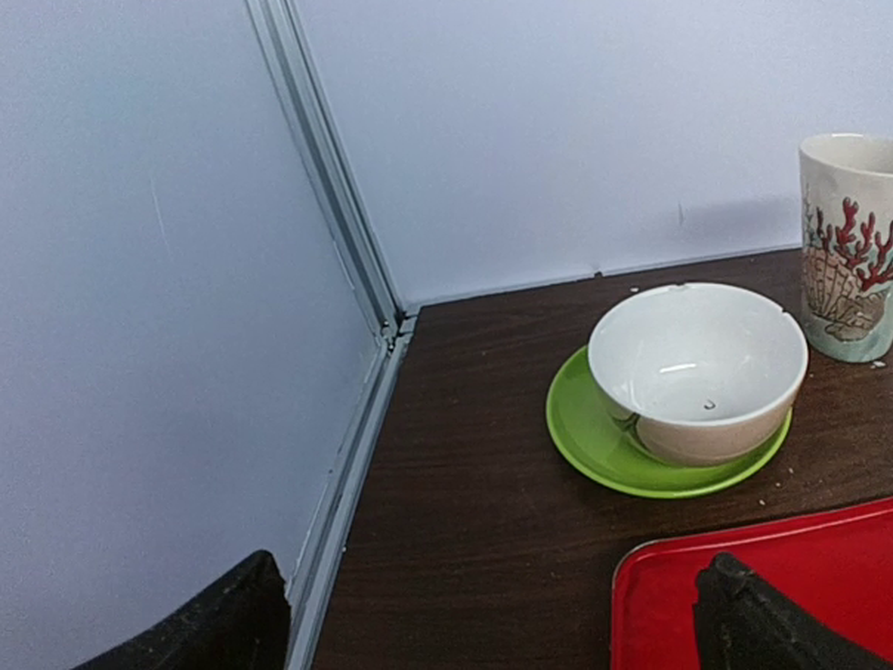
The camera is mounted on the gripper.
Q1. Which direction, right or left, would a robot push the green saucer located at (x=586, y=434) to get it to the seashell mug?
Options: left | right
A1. right

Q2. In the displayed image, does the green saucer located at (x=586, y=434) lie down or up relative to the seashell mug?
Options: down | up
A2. down

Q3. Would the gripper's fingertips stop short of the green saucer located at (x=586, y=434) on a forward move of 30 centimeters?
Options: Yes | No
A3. No

